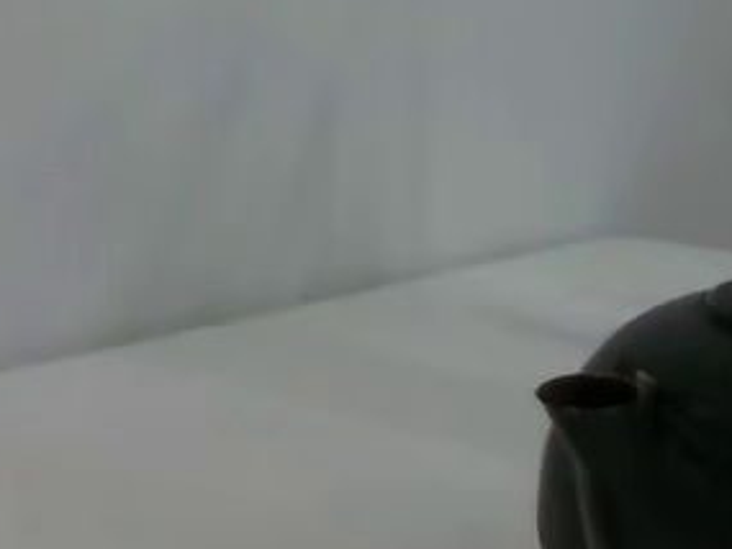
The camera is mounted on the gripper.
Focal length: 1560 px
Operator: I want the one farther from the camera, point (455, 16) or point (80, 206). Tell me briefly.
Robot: Point (455, 16) is farther.
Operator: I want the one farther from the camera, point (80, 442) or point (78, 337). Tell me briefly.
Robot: Point (78, 337) is farther.
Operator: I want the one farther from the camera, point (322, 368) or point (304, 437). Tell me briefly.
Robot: Point (322, 368) is farther.
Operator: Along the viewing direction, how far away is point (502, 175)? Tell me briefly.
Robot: It's about 0.768 m away.
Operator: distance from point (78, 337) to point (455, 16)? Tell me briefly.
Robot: They're about 0.240 m apart.
